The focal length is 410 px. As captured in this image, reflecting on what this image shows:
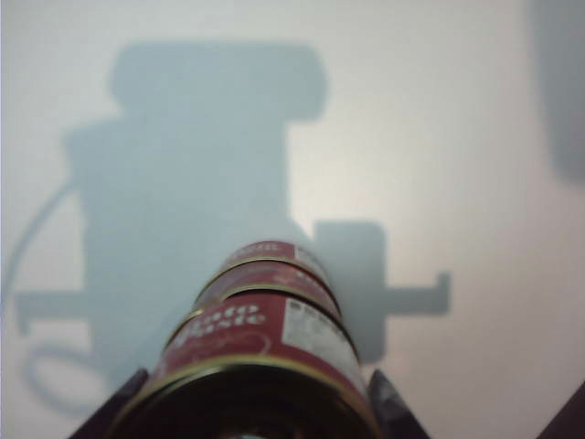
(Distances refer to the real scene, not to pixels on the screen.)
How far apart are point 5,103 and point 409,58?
163 millimetres

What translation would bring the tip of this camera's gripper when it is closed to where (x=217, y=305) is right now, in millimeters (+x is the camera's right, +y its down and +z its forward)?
(-11, -17, 8)

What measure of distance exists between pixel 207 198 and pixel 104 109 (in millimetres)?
54

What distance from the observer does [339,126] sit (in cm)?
17.1

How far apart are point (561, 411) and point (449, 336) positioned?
0.066 m

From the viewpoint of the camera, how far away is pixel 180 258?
0.582 ft

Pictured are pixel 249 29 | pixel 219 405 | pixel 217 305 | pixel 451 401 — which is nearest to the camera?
pixel 219 405

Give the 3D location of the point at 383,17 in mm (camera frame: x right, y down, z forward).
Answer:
(33, -80, 165)

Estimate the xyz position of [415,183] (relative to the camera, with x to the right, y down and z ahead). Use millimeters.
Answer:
(49, -16, 176)

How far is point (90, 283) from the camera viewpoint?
17.8 centimetres

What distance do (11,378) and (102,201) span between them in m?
0.090

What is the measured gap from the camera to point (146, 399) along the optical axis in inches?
2.85

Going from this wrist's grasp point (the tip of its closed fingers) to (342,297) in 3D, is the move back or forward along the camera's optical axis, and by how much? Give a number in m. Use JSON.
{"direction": "forward", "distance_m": 0.087}

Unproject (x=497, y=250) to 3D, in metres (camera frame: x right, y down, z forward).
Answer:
(0.086, 0.013, 0.181)

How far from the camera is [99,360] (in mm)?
183

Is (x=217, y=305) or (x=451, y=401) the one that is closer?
(x=217, y=305)

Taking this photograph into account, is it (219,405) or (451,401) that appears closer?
(219,405)

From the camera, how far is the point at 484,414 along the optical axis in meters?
0.192

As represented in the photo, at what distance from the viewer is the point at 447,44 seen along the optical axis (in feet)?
0.550

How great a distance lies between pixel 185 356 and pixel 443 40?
0.154 meters

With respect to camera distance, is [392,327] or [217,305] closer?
[217,305]

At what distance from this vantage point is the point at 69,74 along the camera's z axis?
0.165 metres

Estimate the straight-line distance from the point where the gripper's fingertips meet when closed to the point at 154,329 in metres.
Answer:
0.102

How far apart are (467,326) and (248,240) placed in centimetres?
10.5

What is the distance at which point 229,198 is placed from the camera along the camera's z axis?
174 mm

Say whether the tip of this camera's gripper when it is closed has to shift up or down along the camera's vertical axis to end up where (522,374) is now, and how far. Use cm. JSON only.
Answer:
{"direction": "down", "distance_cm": 3.2}

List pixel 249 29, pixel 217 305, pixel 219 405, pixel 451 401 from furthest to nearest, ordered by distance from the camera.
pixel 451 401 → pixel 249 29 → pixel 217 305 → pixel 219 405
